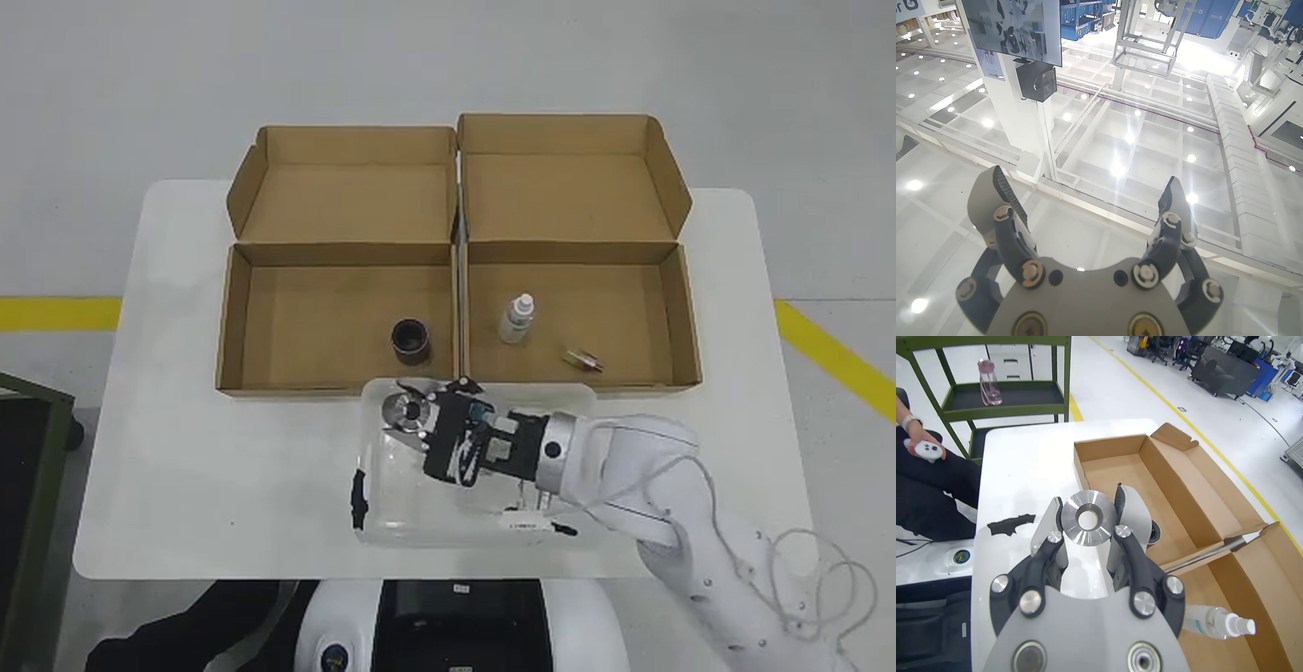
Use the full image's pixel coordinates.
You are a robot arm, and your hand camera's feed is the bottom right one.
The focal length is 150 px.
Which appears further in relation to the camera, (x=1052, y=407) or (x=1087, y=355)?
(x=1087, y=355)

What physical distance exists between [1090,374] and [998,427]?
199.2 centimetres

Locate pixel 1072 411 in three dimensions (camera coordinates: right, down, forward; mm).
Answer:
(-248, -958, 1706)

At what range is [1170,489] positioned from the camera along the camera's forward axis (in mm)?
373

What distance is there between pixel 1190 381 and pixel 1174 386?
736 mm

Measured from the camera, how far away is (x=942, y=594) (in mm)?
484

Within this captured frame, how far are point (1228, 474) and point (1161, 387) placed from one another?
190.2 cm

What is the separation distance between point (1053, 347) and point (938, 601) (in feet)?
4.648

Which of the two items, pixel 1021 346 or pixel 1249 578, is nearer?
pixel 1249 578

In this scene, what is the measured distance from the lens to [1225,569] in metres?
0.268

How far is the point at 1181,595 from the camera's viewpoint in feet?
0.206

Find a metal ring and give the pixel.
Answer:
[1069,522]

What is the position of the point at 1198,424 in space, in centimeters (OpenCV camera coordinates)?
(134.9, -91.5, 185.9)

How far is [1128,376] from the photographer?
8.270 feet

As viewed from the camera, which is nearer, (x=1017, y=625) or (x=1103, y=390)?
(x=1017, y=625)

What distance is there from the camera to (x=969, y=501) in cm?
61.0

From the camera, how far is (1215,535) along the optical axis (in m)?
0.279

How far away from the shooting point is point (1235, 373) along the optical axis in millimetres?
2221
